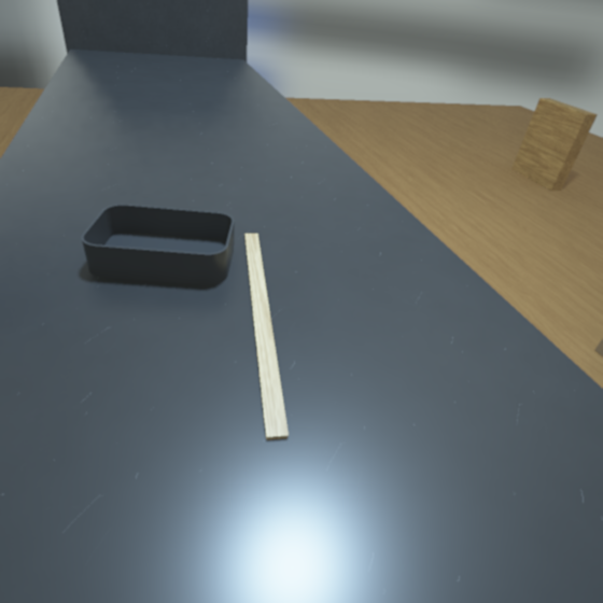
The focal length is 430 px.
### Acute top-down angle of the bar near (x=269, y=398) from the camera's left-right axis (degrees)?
81

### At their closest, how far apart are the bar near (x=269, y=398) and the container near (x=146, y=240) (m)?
0.015

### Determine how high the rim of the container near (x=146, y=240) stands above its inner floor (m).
0.035

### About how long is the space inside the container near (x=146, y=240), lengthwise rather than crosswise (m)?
0.139

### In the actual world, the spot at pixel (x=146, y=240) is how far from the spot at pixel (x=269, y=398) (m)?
0.270

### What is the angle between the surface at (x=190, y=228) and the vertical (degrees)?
0

